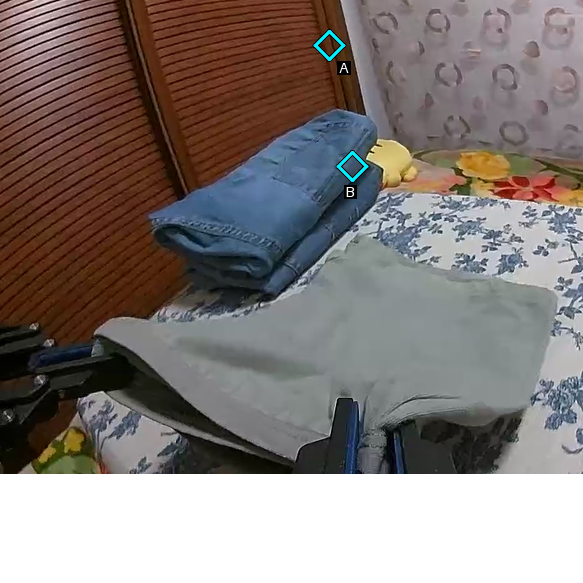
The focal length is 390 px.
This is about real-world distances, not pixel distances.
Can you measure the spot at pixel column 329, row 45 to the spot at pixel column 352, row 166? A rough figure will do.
about 1037 millimetres
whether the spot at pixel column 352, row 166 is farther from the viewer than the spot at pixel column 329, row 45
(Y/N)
N
